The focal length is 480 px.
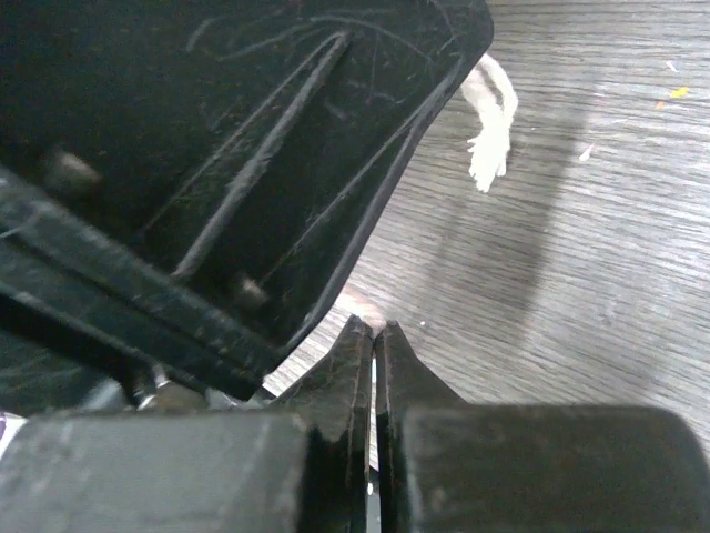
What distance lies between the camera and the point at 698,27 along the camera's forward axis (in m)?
0.13

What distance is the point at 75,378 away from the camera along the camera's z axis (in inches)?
2.64

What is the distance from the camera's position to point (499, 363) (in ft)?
0.50

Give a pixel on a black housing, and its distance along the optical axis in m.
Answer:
(198, 167), 0.073 m

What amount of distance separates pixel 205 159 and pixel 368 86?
32mm

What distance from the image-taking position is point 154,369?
71 millimetres

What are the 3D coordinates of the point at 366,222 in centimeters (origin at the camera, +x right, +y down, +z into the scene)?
(0.2, -0.8, 8.8)

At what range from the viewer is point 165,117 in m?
0.07

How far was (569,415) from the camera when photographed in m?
0.03

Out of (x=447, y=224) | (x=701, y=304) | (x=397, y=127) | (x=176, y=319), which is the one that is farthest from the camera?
(x=447, y=224)

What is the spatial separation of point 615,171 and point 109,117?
0.13 meters

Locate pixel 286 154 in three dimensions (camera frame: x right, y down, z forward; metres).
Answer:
(-0.011, -0.019, 0.082)

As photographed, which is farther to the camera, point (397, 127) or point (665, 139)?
point (665, 139)

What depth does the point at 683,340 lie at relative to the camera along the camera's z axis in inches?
4.83

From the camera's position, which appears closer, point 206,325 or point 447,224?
point 206,325

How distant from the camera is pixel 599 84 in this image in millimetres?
145

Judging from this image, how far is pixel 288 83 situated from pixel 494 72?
110mm
